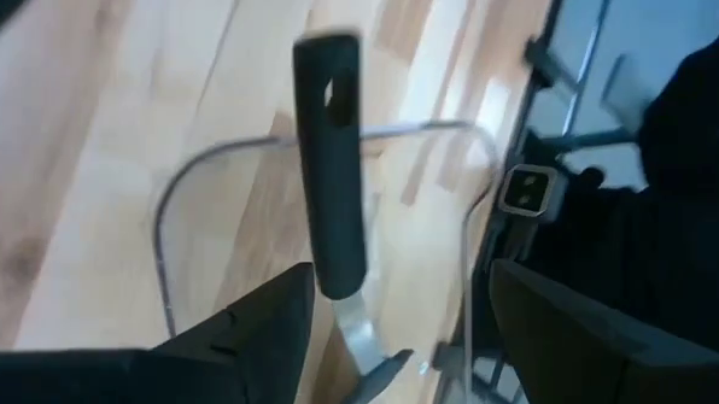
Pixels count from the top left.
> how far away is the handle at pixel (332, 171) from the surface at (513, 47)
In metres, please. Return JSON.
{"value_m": 0.304}
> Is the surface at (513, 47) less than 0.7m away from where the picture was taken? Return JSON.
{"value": true}
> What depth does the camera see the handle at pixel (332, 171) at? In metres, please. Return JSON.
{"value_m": 0.128}
